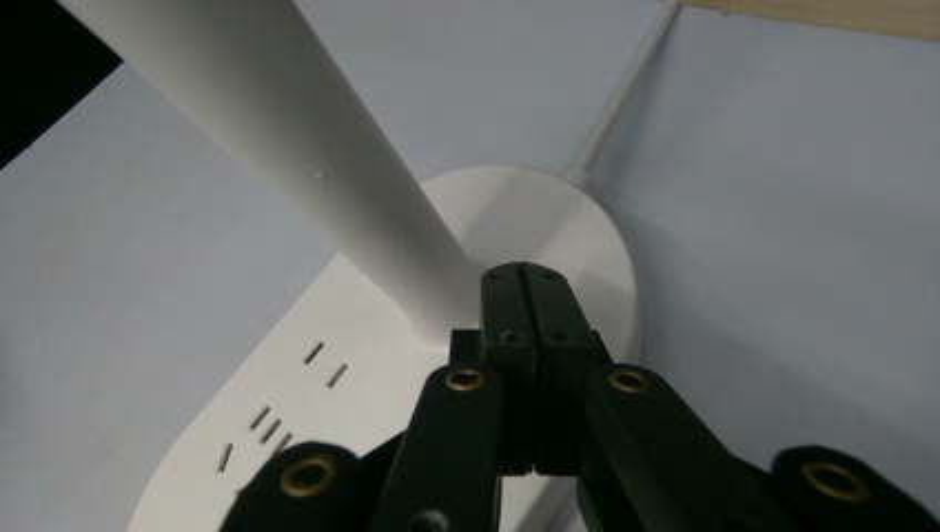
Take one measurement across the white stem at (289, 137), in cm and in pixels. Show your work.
Actual size ≈ 2.0 cm
Endpoints: (257, 173), (344, 78)
Size in pixels = √((344 - 257)² + (173 - 78)²) = 129 px
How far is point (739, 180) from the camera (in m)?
0.162
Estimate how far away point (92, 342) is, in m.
0.238
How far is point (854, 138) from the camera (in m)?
0.154
